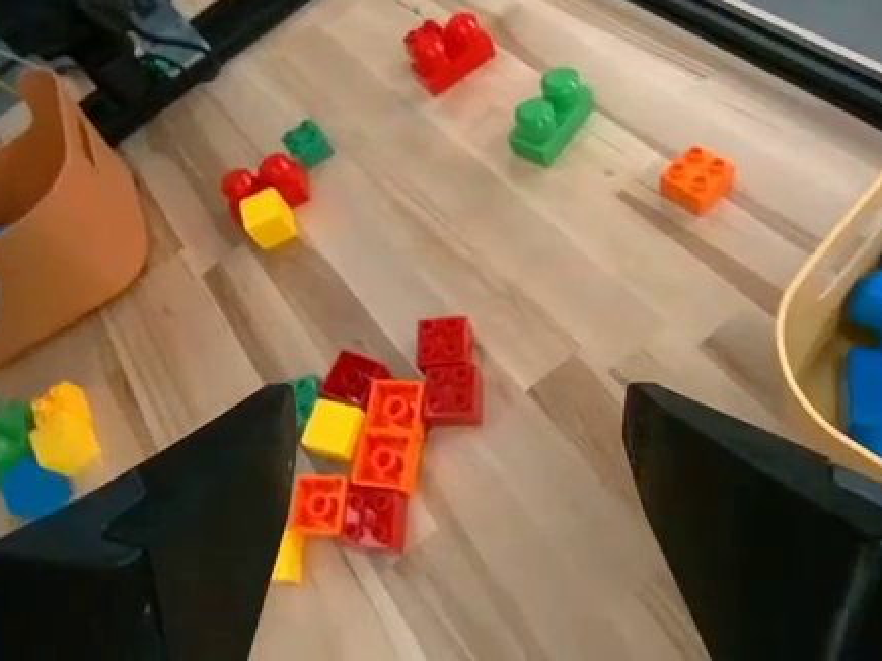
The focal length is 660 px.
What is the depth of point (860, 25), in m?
1.533
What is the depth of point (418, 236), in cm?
48.1
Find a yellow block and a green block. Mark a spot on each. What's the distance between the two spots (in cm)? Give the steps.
Yellow block: pixel (264, 207), depth ≈ 50.0 cm
Green block: pixel (552, 114), depth ≈ 45.5 cm
Gap across the image ≈ 21.7 cm
Depth gap = 50.0 - 45.5 = 4.5 cm
Straight-line distance = √(gap across the image² + depth gap²) = √(21.7² + 4.5²) = 22.2 cm
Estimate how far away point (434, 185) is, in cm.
49.8
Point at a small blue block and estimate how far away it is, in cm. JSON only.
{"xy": [35, 489], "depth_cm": 44.2}
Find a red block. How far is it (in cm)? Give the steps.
Location: (449, 51)
Opposite edges: (414, 70), (480, 26)
Size in the image = √((480 - 414)² + (70 - 26)²) = 79 px
Real size ≈ 6.2 cm
Distance from the camera = focal length · real size / size in the image = 660 · 6.2 / 79 = 51.8 cm
